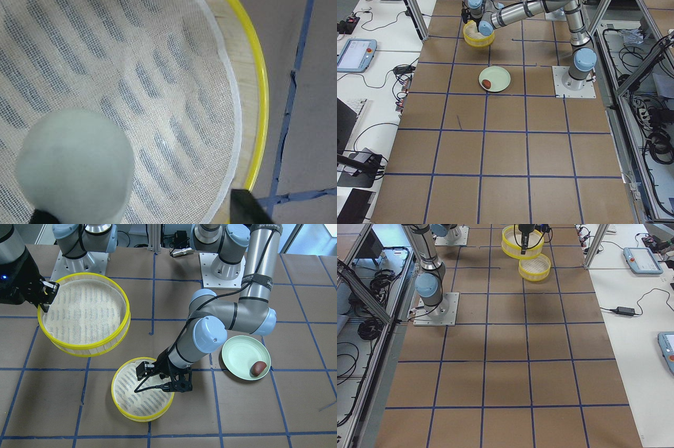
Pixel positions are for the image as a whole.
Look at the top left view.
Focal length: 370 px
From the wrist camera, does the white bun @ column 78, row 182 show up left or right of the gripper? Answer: left
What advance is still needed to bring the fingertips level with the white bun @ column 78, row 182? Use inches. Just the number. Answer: 0.3
